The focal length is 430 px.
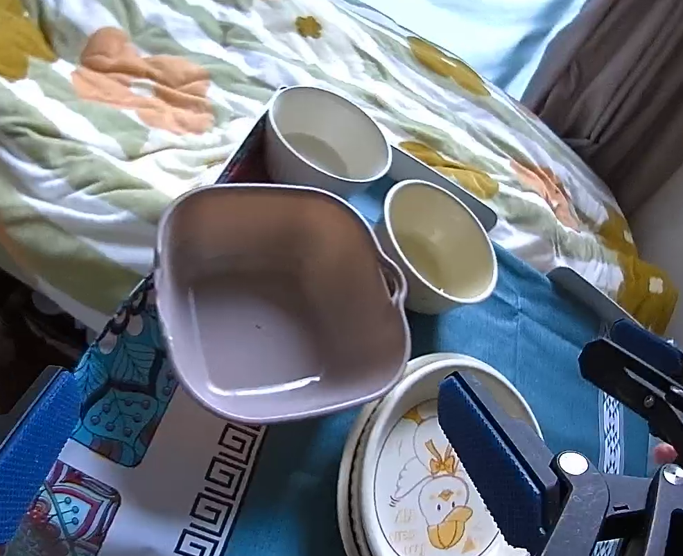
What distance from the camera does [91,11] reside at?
515 millimetres

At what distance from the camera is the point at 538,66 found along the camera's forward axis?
119.6 cm

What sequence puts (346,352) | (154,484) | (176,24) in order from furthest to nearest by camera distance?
(176,24) > (346,352) > (154,484)

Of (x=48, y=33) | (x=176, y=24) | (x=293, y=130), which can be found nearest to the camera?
(x=293, y=130)

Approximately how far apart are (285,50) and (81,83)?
0.421m

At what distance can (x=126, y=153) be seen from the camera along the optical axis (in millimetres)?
487

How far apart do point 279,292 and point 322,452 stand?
0.360 ft

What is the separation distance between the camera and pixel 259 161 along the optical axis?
318 mm

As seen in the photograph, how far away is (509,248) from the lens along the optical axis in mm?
731

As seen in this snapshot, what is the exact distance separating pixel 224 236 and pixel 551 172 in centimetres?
102.7

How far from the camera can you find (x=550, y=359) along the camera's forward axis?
1.300 ft

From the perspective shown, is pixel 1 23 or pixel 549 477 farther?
pixel 1 23

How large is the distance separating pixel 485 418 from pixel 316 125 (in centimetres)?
33.3

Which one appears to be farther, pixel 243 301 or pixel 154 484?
pixel 243 301

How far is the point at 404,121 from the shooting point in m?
0.827

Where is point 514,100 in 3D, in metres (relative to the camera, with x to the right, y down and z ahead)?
(0.565, -0.535, 1.179)

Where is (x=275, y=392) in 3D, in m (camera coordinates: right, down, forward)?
(-0.037, 0.068, 0.245)

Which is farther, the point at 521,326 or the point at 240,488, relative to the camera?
the point at 521,326

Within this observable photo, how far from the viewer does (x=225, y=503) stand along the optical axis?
20.9 centimetres

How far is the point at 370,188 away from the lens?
39.1 cm

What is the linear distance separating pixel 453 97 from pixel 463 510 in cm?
94.5

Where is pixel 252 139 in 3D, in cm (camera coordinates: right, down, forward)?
(-6.6, -10.6, 30.8)

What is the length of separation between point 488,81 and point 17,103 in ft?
3.951
